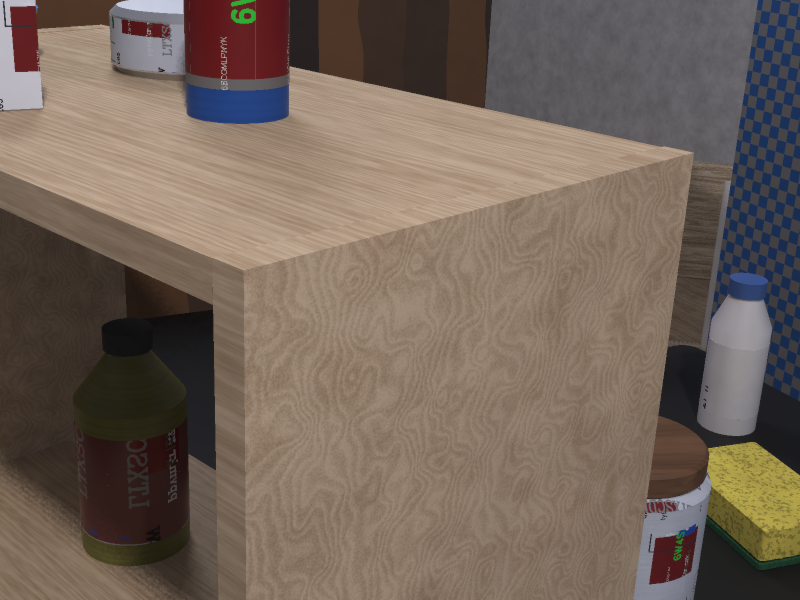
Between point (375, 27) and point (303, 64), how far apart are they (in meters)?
0.091

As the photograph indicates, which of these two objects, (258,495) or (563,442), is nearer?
(258,495)

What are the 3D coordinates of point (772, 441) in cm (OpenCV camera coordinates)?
(30.7, 11.6, 92.9)

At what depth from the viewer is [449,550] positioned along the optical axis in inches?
17.24

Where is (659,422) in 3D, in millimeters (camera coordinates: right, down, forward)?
(152, 72, 662)

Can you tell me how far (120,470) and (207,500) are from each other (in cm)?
11.3

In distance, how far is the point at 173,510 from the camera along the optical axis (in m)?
0.706

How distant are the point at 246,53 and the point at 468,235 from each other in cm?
16.4

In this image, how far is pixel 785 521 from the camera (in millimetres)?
750

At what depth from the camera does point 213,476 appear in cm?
81.1

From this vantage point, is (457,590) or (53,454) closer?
(457,590)

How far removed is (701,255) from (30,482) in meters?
1.777

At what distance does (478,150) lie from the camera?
478mm

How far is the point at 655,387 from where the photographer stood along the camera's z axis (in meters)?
0.524

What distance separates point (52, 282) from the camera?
2.641ft

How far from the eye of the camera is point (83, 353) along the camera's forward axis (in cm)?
84.1

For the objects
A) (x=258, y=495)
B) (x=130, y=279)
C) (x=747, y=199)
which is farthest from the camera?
(x=747, y=199)
